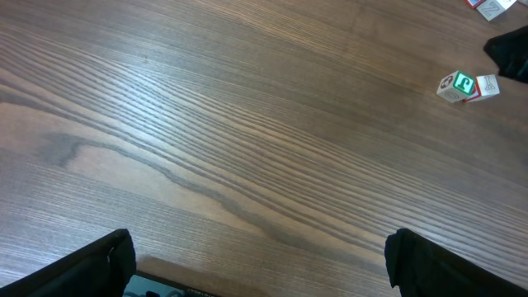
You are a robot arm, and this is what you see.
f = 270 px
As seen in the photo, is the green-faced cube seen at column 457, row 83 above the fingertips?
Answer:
yep
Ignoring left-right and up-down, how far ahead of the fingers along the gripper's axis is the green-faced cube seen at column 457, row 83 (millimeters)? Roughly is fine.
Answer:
306 mm
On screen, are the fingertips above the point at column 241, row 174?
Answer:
nope
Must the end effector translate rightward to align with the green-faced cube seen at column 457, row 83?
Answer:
yep
